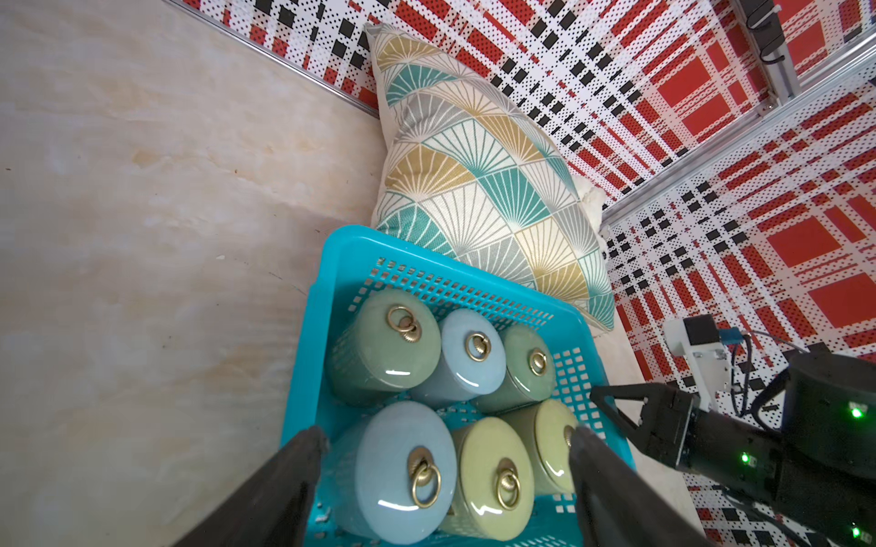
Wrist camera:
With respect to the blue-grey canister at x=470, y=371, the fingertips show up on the left side of the frame.
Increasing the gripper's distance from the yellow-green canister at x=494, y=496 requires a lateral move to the left.
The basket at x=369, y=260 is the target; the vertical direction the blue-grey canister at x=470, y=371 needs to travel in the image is up.
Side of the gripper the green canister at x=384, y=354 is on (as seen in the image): left
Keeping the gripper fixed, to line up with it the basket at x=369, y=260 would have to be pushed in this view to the right.
